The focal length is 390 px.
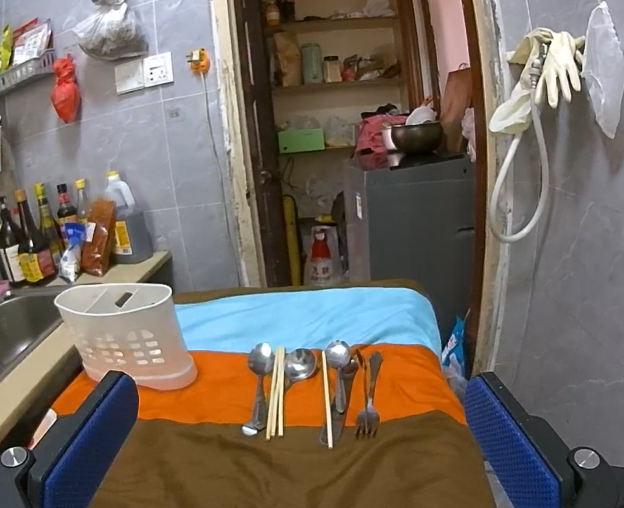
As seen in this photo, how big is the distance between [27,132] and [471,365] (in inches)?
66.03

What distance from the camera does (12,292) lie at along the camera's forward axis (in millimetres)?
835

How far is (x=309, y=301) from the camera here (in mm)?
637

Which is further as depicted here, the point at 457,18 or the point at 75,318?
the point at 457,18

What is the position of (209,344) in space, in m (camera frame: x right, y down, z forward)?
(-0.153, 0.134, 0.557)

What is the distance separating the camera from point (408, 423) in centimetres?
37.8

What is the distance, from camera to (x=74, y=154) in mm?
959

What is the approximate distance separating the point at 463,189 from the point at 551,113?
21.94 inches

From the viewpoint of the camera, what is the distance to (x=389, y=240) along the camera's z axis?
1.399m

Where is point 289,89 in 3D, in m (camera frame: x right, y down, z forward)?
(-0.124, -0.963, 2.145)

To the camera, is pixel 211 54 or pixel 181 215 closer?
pixel 211 54

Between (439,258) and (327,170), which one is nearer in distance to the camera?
(439,258)

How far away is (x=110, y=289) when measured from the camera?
487 millimetres

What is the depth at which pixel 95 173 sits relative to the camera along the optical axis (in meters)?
0.979

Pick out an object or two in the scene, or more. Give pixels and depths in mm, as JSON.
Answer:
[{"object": "striped cloth", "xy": [289, 477], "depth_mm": 316}]

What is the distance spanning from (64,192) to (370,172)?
99.3 centimetres

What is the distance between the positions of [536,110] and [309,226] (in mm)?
1591

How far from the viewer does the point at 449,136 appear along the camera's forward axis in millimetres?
1470
